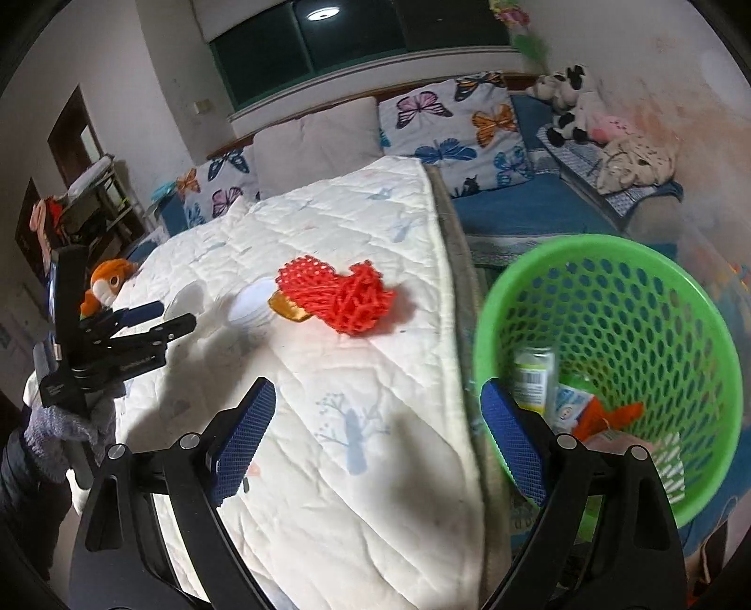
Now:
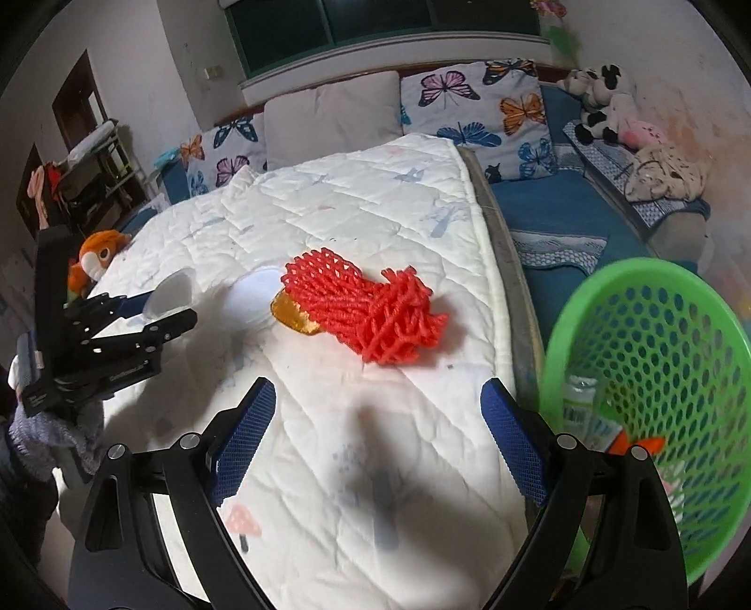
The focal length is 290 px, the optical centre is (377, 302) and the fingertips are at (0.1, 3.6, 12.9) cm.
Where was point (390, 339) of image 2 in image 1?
[352, 309]
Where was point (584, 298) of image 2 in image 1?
[517, 270]
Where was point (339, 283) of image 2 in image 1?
[318, 278]
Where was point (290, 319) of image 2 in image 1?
[284, 311]
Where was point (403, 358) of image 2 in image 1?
[363, 324]
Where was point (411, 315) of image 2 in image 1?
[366, 291]
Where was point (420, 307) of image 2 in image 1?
[372, 285]
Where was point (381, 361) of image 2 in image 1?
[350, 330]
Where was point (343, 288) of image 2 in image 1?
[321, 281]
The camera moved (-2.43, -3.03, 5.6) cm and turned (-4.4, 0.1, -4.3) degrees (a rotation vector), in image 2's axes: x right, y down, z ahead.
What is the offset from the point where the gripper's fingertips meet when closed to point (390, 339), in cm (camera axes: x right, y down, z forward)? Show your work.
Same point in image 1: (352, 309)
Lens distortion: small
With the camera's turn undone = (352, 309) rotated by (4.4, -0.1, 4.3) degrees = (352, 285)
Disparity in y = 285 - 339 = -54 px
Pixels from centre = 285 - 302 = -17 px
Depth = (focal length × move down - pixels from centre × move ahead) / disparity = (290 × (-3.03) - (-17) × 5.6) / (-54) = (-878.7 - (-95.2)) / (-54) = -783.5 / (-54) = 14.5 cm
Right of the camera = (x - centre x) × depth / focal length = (390 - 377) × 14.5 / 290 = 0.7 cm
Down from the camera = (y - centre y) × depth / focal length = (339 - 302) × 14.5 / 290 = 1.9 cm
Offset = (right, down, depth) - fingertips = (0.7, 1.9, 14.5) - (0.1, 3.6, 12.9) = (0.6, -1.7, 1.6) cm
Between the fingers? no
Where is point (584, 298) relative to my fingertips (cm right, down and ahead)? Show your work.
Same point in image 1: (517, 270)
Lens distortion: too large to triangulate
Depth ≈ 15.8 cm
Right of the camera ≈ 13.8 cm
Down from the camera ≈ -0.3 cm
Offset = (right, down, depth) - fingertips = (13.8, -0.3, 15.8) - (0.1, 3.6, 12.9) = (13.7, -3.9, 2.9) cm
Between the fingers? no
